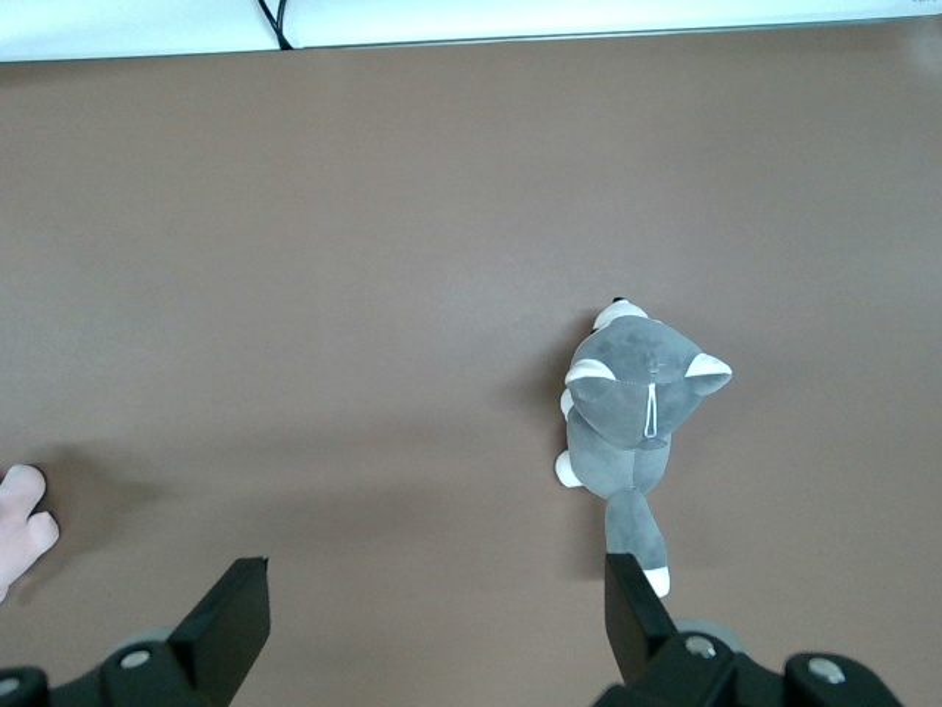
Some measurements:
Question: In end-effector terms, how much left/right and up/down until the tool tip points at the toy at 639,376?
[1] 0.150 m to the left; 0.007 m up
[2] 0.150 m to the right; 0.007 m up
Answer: [2]

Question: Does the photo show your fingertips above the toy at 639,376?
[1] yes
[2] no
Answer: [2]

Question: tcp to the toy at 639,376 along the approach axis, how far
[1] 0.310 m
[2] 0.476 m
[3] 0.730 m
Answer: [1]

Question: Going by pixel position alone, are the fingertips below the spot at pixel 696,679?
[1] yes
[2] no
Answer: [2]

